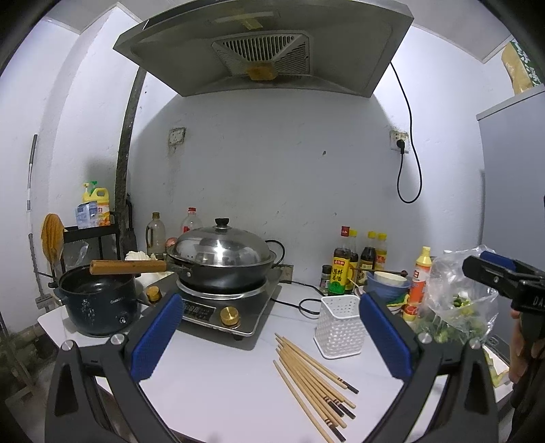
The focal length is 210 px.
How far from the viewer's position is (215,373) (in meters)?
0.331

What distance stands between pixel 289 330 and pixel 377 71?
88.7 cm

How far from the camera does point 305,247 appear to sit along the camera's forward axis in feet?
2.746

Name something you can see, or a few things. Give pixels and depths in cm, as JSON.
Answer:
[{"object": "white perforated utensil basket", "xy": [340, 327], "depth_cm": 37.7}, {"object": "lidded wok", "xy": [221, 259], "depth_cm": 49.6}, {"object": "dark pot", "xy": [97, 300], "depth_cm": 32.6}]

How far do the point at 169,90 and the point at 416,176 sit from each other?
1297 millimetres

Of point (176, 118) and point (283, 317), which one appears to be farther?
point (176, 118)

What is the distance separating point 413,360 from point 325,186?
2.594ft

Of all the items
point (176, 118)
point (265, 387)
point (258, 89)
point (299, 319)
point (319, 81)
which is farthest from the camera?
point (176, 118)

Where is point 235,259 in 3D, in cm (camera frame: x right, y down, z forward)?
(-8.6, 6.7, 51.1)

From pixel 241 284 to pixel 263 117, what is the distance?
0.686 metres

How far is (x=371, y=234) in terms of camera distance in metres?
0.718

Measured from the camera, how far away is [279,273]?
0.736 metres

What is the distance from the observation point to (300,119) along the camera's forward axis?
30.39 inches

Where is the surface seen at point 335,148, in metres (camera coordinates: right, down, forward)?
(0.263, -0.336, 0.765)

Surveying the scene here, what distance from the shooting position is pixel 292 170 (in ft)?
2.651

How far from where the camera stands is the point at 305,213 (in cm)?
82.1

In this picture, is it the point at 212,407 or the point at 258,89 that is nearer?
the point at 212,407

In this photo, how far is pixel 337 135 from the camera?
755 mm
